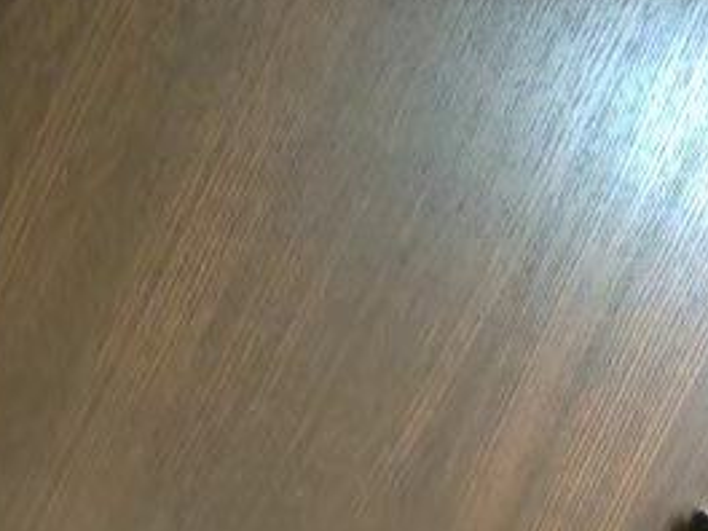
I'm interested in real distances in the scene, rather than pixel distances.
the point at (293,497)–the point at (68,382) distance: 9.2 centimetres
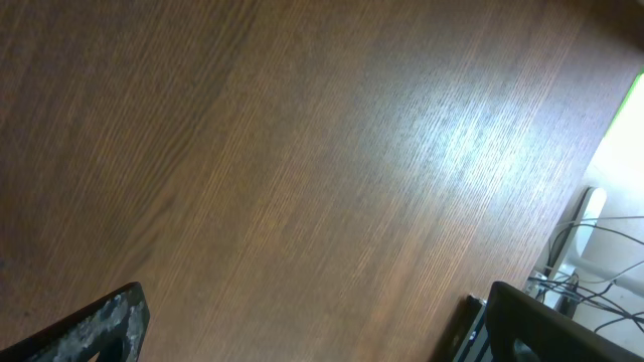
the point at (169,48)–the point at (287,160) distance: 13.1 centimetres
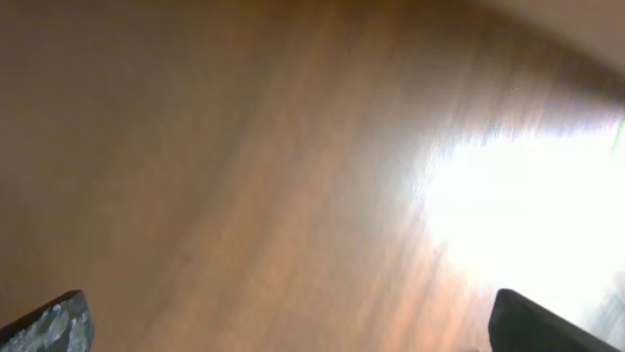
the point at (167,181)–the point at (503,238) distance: 35.7 centimetres
